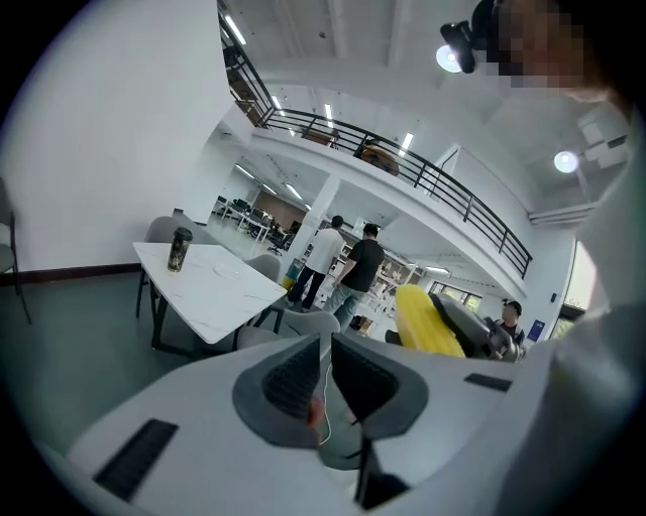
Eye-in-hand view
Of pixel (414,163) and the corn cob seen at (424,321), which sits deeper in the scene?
pixel (414,163)
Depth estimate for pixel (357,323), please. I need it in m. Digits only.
2.99
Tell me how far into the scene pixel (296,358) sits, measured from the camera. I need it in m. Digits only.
0.08
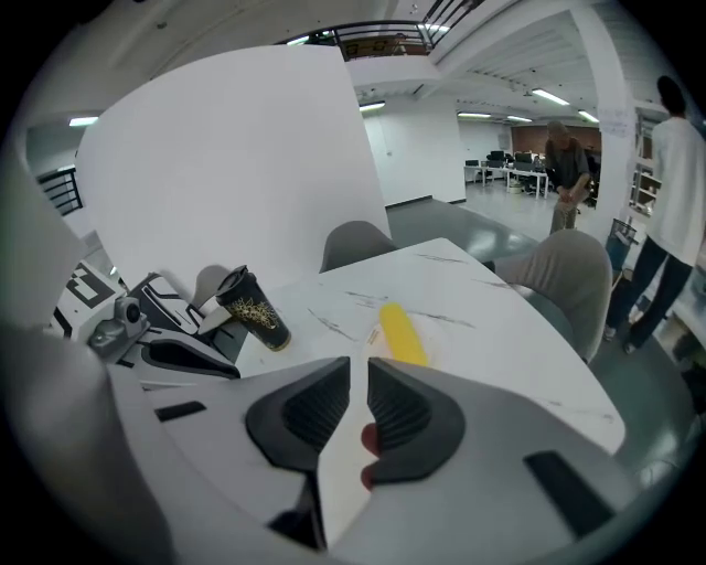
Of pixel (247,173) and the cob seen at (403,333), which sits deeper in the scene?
pixel (247,173)
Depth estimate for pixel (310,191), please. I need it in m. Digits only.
1.14
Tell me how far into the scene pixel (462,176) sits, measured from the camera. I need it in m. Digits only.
3.50
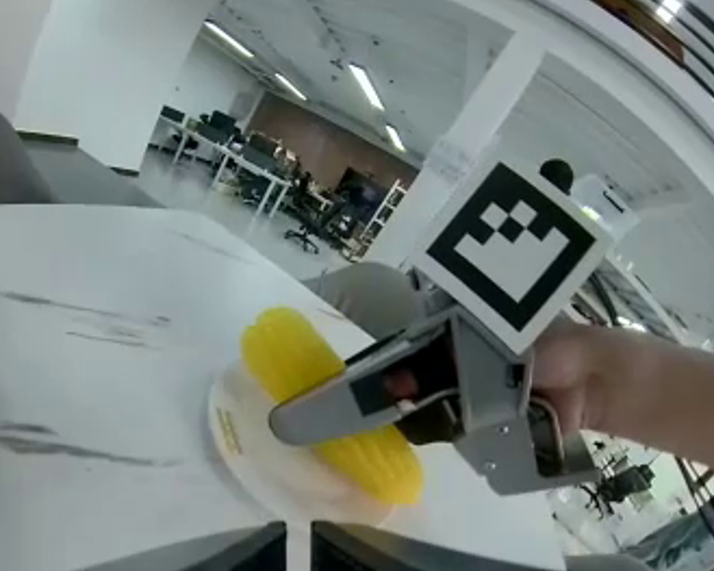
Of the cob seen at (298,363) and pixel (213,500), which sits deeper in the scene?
cob seen at (298,363)
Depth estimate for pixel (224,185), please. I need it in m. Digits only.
5.14
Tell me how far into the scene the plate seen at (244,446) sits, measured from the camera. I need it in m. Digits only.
0.17
